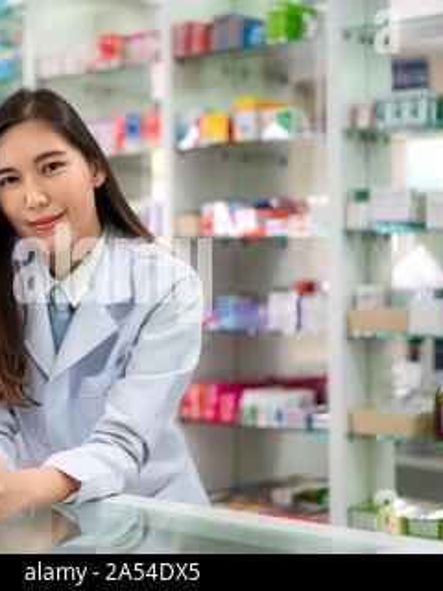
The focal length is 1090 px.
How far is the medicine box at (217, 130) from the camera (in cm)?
460.9
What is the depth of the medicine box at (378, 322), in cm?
404.7
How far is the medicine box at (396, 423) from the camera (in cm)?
403.1
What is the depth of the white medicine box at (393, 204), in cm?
401.6
